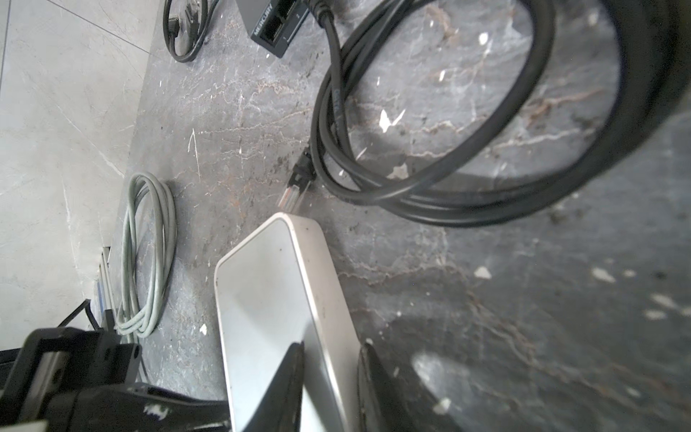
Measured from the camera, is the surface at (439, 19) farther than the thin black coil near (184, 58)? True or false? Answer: false
